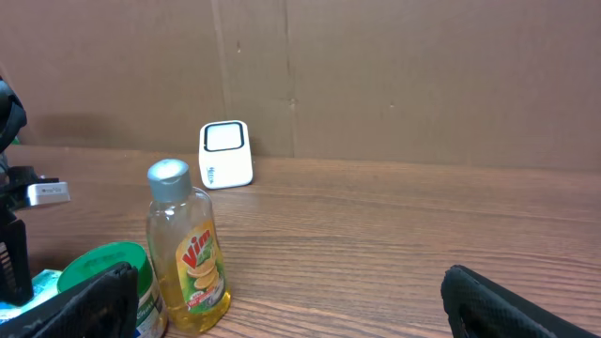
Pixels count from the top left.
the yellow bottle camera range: 251 mm
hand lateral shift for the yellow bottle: 93 mm to the left
